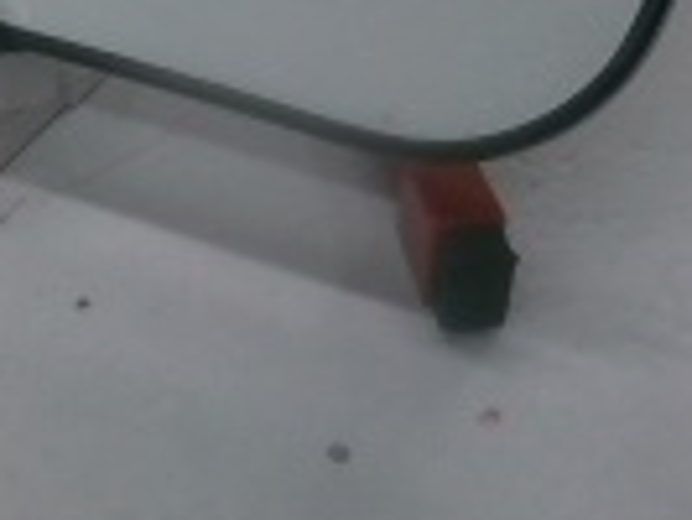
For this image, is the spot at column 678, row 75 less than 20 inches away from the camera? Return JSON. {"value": true}
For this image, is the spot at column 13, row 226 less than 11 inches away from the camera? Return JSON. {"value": true}
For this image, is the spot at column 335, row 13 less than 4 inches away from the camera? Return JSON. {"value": false}
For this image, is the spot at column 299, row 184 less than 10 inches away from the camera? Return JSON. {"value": true}
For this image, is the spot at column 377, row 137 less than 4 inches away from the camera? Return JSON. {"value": false}
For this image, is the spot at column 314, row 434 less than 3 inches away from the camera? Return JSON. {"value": false}
